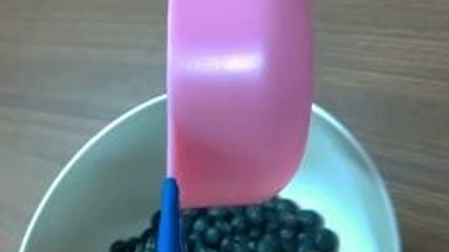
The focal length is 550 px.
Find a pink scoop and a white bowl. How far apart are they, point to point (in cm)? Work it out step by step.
Pink scoop: at (239, 44), depth ≈ 13.1 cm
White bowl: at (99, 205), depth ≈ 27.8 cm
Difference in the image plane ≈ 7.3 cm
Depth difference = 27.8 - 13.1 = 14.7 cm
Total distance = sqrt(difference in the image plane^2 + depth difference^2) = sqrt(7.3^2 + 14.7^2) = 16.4 cm
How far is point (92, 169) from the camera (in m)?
0.270
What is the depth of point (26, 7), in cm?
54.6
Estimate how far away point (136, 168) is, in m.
0.277
